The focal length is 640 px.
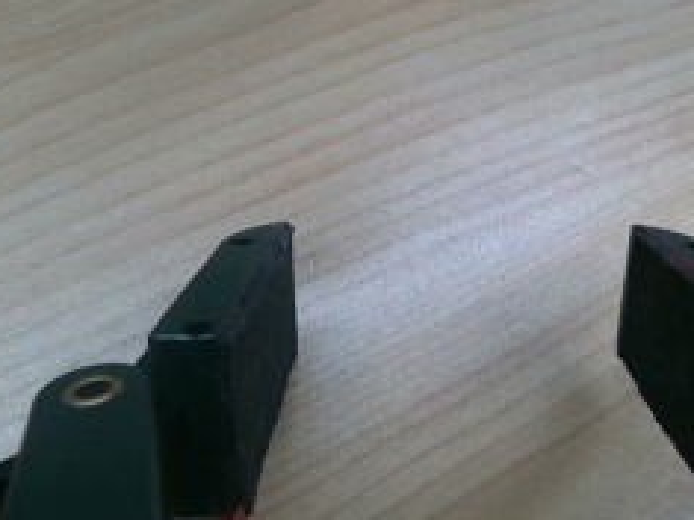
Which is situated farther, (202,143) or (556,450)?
(202,143)

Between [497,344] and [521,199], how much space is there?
33 mm

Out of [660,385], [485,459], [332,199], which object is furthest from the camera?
[332,199]

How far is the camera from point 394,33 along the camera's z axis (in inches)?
5.99

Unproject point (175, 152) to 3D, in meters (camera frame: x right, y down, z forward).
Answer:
(-0.035, -0.022, 0.133)

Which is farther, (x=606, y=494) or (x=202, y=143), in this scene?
(x=202, y=143)

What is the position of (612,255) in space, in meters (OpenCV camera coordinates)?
(0.054, -0.001, 0.125)

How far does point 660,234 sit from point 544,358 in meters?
0.035

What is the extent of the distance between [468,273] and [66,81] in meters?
0.095

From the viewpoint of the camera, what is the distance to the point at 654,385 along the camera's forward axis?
0.298ft

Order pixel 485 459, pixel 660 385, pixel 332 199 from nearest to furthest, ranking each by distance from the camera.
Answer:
pixel 660 385 → pixel 485 459 → pixel 332 199

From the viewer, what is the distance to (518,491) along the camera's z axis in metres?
0.104

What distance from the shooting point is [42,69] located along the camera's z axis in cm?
14.3

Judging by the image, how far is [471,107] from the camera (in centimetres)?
14.2

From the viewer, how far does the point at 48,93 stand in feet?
0.458

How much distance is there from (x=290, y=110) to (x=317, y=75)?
0.012 meters

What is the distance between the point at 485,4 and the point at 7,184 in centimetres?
11.6

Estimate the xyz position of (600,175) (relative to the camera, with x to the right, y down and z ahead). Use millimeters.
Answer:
(55, -18, 135)

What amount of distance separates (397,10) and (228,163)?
0.198 ft

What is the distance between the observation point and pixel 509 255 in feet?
0.408

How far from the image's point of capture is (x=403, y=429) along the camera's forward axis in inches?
4.27

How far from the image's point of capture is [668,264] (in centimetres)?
8.2
